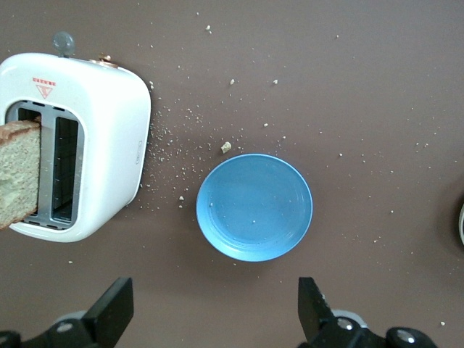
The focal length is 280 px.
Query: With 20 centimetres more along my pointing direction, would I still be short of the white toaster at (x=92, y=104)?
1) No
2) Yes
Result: 1)
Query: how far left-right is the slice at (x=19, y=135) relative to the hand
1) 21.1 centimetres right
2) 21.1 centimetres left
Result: 2)
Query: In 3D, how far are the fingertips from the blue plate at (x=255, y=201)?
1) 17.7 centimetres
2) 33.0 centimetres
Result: 2)
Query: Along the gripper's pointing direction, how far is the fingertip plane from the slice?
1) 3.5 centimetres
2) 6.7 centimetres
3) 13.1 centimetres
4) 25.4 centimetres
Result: 3)
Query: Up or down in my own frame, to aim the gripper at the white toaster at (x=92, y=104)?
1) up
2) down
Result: 1)
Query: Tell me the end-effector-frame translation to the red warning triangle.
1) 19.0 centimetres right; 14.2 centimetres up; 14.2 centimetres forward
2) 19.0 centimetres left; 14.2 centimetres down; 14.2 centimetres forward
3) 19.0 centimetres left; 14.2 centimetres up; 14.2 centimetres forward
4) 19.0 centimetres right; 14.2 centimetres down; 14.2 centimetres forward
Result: 3)
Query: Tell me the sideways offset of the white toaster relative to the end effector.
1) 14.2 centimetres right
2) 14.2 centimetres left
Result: 2)
